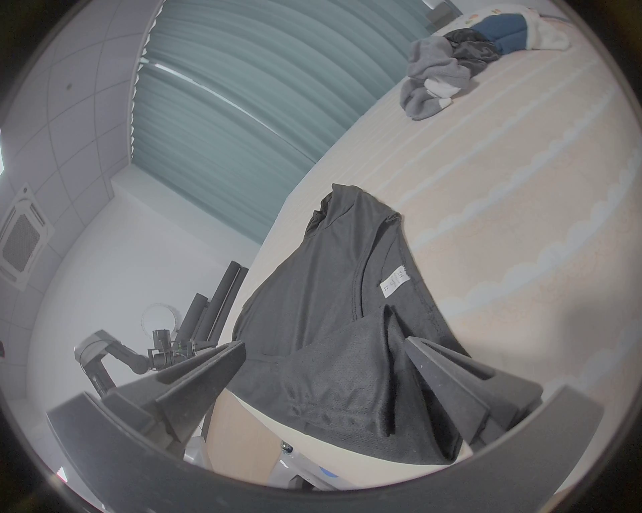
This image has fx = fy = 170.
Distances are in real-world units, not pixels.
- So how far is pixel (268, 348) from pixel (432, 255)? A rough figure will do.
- 30 cm
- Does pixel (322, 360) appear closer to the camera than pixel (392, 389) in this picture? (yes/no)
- no
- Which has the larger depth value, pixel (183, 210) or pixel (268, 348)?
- pixel (183, 210)
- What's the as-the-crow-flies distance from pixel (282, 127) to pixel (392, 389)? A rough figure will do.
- 183 cm
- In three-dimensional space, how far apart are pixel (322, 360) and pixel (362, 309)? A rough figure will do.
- 7 cm
